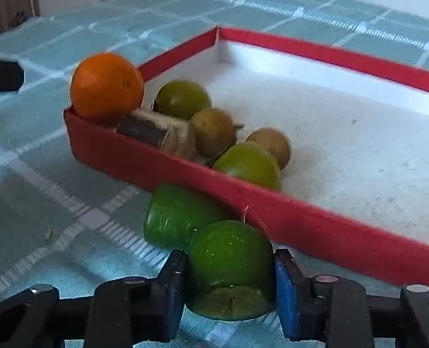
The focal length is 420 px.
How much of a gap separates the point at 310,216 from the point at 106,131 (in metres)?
0.113

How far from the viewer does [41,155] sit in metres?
0.256

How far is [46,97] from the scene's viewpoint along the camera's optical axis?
32.3cm

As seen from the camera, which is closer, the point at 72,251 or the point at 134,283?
the point at 134,283

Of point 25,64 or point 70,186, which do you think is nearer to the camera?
point 70,186

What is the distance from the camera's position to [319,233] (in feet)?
0.565

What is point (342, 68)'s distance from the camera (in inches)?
12.58

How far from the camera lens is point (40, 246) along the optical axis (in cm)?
19.3

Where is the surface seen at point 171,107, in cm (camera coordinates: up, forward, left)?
(4.0, 25.4, 2.6)

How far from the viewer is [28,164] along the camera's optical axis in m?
0.248

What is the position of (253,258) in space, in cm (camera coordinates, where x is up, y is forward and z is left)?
(-2.4, 12.0, -1.1)

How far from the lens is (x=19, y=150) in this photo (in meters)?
0.260

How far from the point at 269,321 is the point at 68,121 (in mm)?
155

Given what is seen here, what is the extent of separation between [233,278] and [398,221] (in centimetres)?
13.0

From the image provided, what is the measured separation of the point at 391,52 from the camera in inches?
16.71

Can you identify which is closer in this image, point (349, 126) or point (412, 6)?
point (349, 126)

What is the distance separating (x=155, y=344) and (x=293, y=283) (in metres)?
0.078
